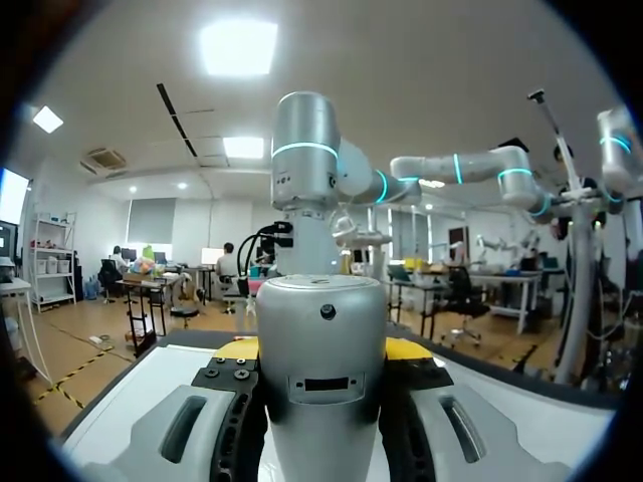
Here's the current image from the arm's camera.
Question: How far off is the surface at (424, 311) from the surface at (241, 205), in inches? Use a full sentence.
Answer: The estimated distance from the surface at (424, 311) to the surface at (241, 205) is 168.2 in.

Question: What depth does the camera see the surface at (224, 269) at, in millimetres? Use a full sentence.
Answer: Relative to the camera, the surface at (224, 269) sits at a depth of 3307 mm.

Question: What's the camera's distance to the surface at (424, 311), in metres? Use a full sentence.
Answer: In camera coordinates, the surface at (424, 311) has a depth of 1.917 m.

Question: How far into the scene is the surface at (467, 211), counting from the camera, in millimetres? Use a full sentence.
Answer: Relative to the camera, the surface at (467, 211) sits at a depth of 4569 mm.

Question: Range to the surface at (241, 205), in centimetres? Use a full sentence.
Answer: Measured from the camera, the surface at (241, 205) is 455.7 cm away.

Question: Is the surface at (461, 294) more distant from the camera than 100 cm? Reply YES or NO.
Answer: YES

